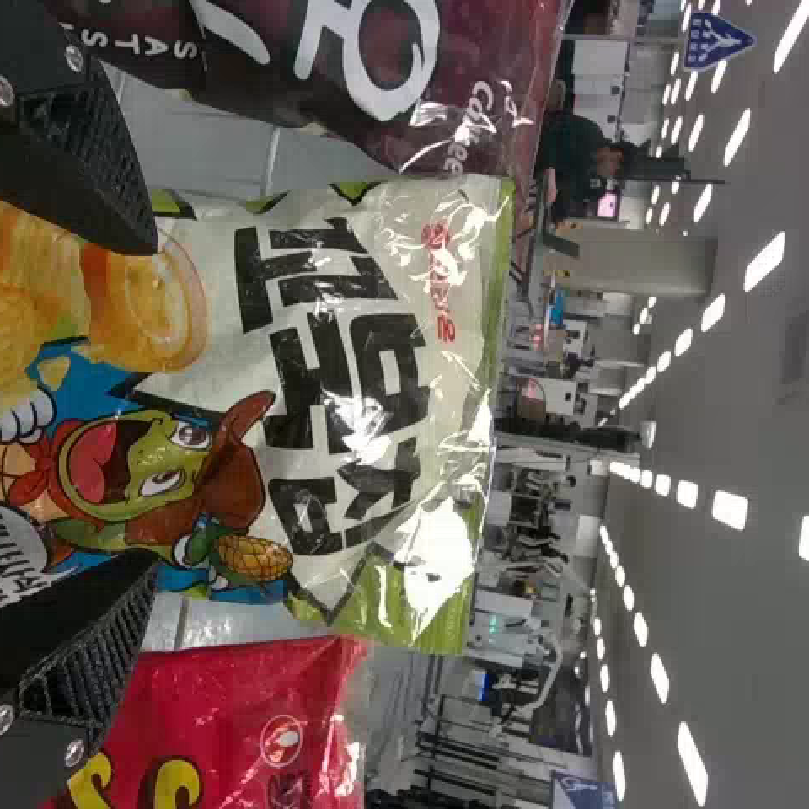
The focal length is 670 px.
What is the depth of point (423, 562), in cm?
22.0
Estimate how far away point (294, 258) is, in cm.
19.7
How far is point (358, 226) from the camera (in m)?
0.212
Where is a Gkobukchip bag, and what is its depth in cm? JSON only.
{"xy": [251, 403], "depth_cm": 18.9}
